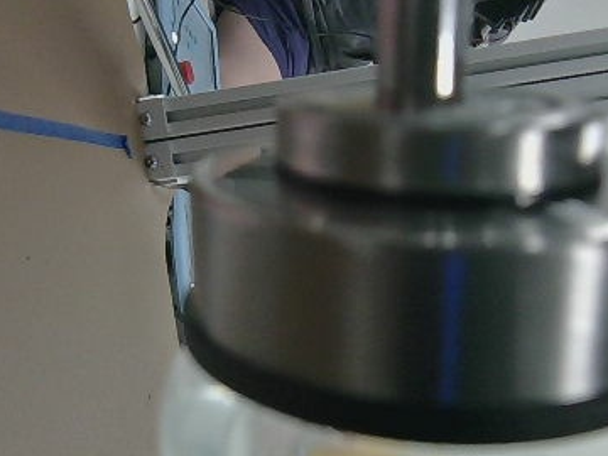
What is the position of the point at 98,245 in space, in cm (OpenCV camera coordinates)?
(-13.5, 1.2, 51.5)

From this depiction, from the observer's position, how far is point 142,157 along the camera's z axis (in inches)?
23.68

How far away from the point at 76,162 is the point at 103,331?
10.9cm

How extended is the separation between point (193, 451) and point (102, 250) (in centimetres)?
24.1

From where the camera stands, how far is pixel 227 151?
59.6cm

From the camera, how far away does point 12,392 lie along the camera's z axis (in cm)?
38.9

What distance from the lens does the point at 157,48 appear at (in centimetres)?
89.8

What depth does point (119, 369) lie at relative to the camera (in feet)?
1.692

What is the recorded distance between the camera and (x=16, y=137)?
0.432m

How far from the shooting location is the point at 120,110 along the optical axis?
1.918 ft

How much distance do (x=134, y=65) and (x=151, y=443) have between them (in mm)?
292

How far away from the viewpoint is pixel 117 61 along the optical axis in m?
0.593

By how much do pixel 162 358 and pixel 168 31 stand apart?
0.499m

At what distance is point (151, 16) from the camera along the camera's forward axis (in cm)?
90.0

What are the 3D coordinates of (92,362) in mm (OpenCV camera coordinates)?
(-130, 83, 479)

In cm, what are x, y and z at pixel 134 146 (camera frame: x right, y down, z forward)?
(-12.7, -6.1, 59.1)
